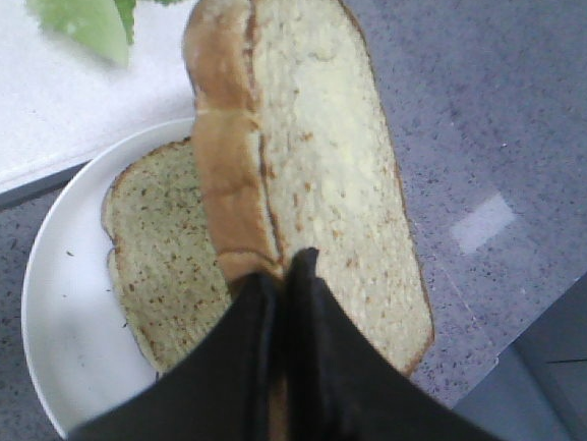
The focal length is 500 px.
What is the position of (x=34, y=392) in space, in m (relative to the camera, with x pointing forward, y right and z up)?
(0.214, -0.109, -0.072)

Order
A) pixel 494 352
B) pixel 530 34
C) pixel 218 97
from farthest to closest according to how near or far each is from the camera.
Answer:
1. pixel 530 34
2. pixel 494 352
3. pixel 218 97

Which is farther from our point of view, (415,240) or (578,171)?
(578,171)

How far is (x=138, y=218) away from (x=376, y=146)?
11.5cm

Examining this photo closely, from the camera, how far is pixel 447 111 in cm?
35.7

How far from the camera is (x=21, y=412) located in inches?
8.28

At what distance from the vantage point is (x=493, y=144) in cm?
36.4

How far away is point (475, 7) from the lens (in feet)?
1.326

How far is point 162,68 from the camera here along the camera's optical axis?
273 mm

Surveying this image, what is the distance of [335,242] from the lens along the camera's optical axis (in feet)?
0.485

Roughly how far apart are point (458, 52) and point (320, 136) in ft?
0.933

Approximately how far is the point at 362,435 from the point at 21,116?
23.7cm

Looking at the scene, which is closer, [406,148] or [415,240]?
[415,240]

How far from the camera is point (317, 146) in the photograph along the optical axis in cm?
14.2

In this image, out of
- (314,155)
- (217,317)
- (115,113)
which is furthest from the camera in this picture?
(115,113)

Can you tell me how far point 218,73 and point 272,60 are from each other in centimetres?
1.5

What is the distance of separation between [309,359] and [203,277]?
0.483 feet

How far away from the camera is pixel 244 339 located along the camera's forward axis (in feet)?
0.294

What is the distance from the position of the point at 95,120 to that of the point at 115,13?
0.053 m

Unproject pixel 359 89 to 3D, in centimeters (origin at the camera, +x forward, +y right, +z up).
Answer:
(16.8, 2.3, 4.5)

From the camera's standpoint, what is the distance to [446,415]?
0.069 m

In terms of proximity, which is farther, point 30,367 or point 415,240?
point 415,240

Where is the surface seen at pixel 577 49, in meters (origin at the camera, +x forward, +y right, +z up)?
(0.440, 0.250, 0.151)
